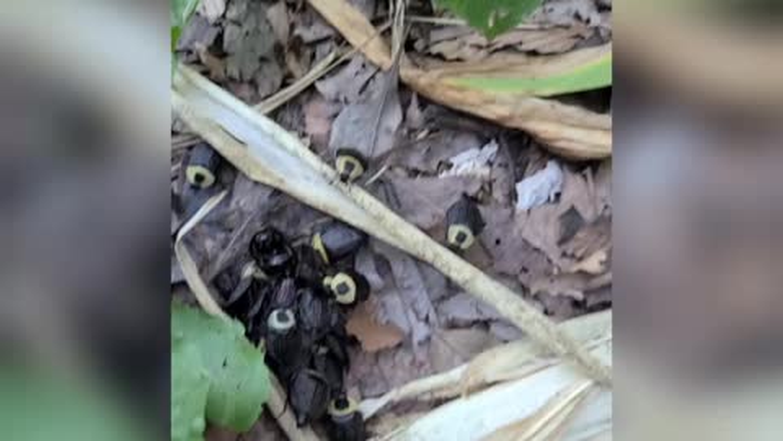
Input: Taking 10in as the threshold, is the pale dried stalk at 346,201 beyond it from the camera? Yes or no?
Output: Yes
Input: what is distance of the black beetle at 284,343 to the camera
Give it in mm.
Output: The black beetle at 284,343 sits about 466mm away.
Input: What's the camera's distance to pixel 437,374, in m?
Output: Roughly 0.467m from the viewpoint.
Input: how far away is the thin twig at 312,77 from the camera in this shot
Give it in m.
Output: I'd estimate 0.467m.
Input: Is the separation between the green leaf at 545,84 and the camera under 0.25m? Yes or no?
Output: No
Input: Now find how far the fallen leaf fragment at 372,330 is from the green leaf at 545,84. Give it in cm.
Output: Somewhere around 9.0cm.
